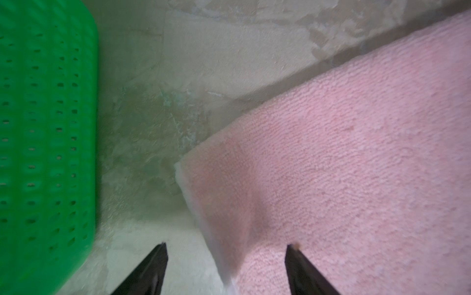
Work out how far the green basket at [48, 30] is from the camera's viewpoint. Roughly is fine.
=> Around 95 mm
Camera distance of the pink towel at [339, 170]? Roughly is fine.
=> Around 114 mm
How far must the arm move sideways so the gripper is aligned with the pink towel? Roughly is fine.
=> Right: 80 mm
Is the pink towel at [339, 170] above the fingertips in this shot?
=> Yes
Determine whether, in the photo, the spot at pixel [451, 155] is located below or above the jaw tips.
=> Above
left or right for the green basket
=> Left
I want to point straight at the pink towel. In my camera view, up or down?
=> Up
